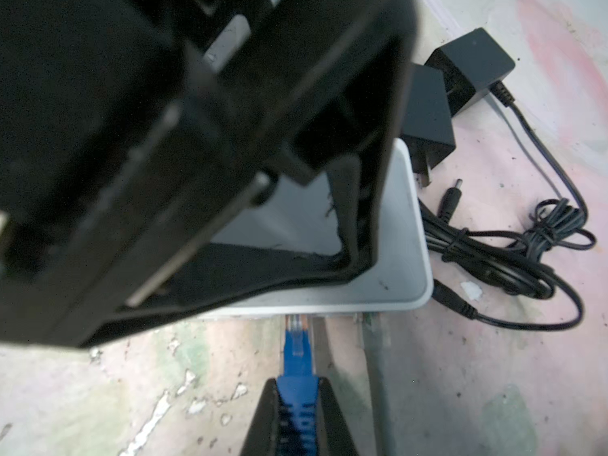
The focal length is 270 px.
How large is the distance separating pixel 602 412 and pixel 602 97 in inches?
9.67

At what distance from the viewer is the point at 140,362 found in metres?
0.098

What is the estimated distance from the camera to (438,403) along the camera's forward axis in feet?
0.399

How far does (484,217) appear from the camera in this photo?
0.166 m

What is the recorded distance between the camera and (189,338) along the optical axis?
0.105 meters

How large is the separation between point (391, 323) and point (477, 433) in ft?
0.188

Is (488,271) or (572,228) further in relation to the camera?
(572,228)

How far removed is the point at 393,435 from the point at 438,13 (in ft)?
0.910

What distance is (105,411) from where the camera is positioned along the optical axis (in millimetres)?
91

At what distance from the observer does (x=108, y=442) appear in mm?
88

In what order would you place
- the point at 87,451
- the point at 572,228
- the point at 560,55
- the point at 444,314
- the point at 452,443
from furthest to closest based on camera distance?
the point at 560,55 → the point at 572,228 → the point at 444,314 → the point at 452,443 → the point at 87,451

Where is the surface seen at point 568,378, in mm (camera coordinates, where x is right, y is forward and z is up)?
(137, 144, -73)

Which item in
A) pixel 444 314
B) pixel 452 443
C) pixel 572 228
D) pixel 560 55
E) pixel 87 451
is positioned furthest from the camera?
pixel 560 55

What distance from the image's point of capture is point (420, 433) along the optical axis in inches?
4.53

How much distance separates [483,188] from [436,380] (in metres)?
0.113

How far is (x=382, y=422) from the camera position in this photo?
0.113 m

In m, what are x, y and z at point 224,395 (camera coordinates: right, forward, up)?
(-0.030, 0.101, -0.060)

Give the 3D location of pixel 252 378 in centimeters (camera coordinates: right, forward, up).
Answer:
(-2.1, 10.6, -5.6)

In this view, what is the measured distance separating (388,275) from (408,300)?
0.010 meters

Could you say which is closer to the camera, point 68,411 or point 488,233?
point 68,411

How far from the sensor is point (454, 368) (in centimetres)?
12.9

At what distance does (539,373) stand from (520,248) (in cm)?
6.0

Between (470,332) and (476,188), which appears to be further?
(476,188)
